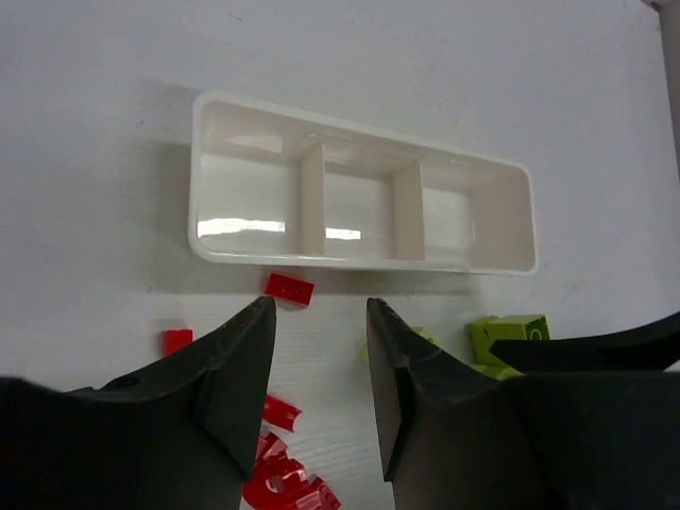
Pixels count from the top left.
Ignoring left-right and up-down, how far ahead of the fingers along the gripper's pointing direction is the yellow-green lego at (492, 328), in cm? approximately 10.0 cm
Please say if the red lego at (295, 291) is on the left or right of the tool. left
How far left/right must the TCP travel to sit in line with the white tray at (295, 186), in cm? 2.9 cm left
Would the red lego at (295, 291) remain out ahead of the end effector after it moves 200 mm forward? no
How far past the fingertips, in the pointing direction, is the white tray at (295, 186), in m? approximately 0.160 m
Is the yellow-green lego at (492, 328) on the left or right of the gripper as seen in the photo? right
